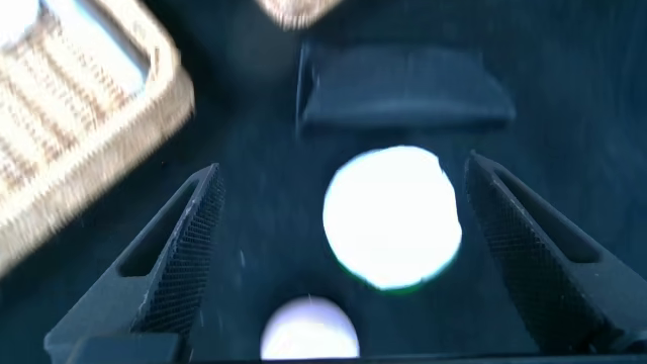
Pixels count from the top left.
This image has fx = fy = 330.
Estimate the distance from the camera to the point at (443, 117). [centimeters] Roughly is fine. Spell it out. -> Twenty-six centimetres.
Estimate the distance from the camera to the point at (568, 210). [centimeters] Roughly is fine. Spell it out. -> Thirty-one centimetres.
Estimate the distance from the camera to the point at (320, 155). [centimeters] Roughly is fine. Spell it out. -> Twenty-seven centimetres.
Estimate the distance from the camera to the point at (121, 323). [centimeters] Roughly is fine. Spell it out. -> Six centimetres.
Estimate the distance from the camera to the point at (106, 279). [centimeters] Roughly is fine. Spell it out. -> Seven centimetres.
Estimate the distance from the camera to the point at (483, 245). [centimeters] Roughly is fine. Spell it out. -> Twenty-nine centimetres.
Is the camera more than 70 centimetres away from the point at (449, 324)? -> Nope.
